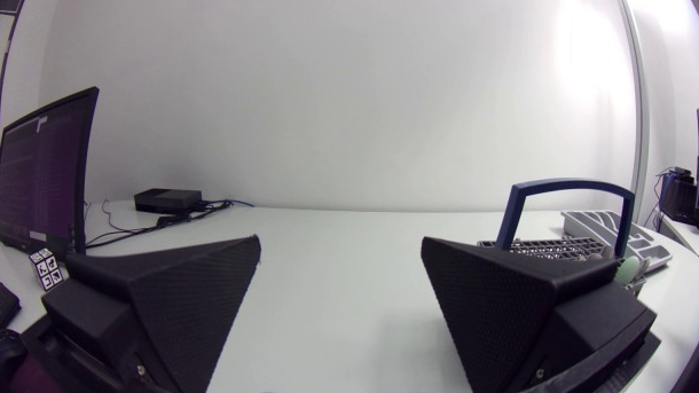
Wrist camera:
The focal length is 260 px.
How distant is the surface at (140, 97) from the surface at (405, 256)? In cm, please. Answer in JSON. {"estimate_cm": 109.5}
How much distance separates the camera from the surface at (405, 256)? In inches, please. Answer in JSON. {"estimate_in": 20.4}
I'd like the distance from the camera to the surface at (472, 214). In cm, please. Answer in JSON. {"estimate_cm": 76.8}
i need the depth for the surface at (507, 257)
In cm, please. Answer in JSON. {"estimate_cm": 7.0}
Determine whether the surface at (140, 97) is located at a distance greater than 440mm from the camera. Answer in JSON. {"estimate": true}
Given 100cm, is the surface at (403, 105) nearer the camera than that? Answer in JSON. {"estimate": true}
